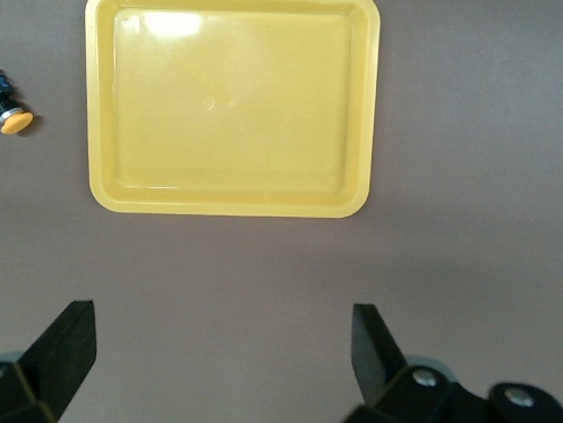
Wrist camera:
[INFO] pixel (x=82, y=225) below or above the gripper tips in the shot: Above.
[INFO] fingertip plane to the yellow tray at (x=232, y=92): 383 millimetres.
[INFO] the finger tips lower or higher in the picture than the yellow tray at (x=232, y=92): Lower.
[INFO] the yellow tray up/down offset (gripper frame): Up 90 millimetres.
